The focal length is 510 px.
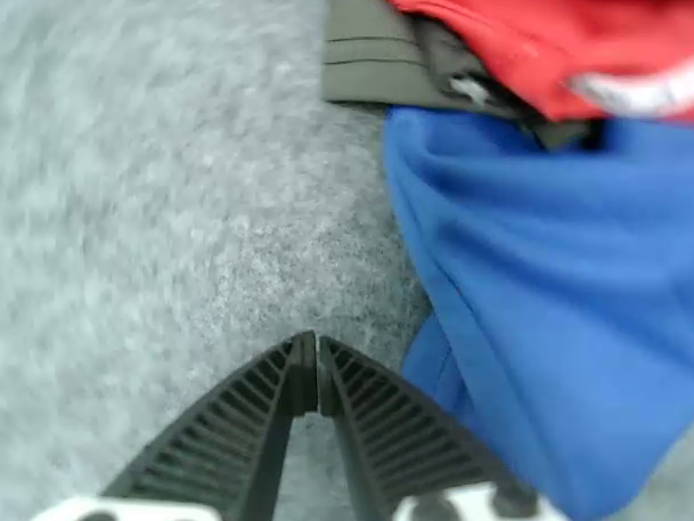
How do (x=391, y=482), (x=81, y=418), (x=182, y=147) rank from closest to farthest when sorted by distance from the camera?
(x=391, y=482), (x=81, y=418), (x=182, y=147)

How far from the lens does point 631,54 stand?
12.6cm

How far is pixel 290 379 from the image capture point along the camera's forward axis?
116 millimetres

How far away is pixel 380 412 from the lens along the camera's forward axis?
10.1cm

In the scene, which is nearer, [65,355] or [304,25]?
[65,355]

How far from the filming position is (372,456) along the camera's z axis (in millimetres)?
90

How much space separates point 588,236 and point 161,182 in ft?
0.398

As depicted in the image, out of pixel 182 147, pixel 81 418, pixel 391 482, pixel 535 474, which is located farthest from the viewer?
pixel 182 147

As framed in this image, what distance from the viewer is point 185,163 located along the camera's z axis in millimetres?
160

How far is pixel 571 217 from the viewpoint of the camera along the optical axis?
0.127 metres

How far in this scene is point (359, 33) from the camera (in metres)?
0.156

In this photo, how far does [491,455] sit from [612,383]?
0.167 feet

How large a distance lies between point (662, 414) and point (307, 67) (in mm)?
145

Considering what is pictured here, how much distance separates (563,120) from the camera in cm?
15.4

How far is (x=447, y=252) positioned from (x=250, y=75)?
0.092 metres

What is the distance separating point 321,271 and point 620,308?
0.081 m

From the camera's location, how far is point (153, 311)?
14.8 cm

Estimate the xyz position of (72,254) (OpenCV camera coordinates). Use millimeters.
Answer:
(-79, -2, 149)

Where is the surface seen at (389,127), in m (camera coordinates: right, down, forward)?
(0.012, -0.039, 0.150)

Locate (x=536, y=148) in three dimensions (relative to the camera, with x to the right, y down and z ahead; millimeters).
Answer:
(58, -34, 160)

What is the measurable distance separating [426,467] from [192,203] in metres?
0.107

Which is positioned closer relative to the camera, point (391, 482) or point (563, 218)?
point (391, 482)

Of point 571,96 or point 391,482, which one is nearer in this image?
point 391,482
